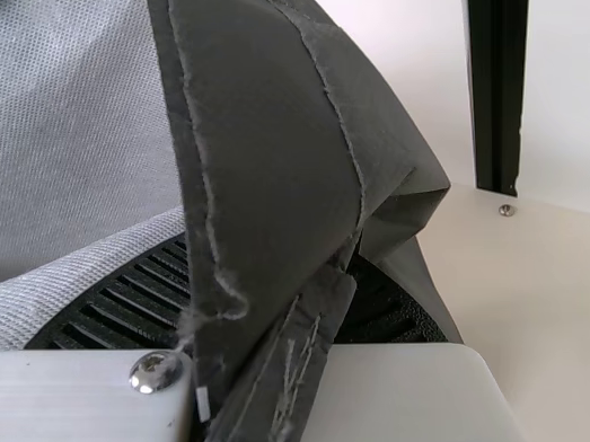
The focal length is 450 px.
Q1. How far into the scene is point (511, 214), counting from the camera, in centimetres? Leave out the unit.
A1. 43.2

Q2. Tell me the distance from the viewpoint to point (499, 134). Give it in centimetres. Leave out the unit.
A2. 38.9

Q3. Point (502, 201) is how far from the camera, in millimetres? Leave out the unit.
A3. 444

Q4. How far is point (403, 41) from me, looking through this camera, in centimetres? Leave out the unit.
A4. 36.4

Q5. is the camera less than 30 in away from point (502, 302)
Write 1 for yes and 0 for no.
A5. 1

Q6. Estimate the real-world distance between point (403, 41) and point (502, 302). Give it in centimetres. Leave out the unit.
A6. 23.9

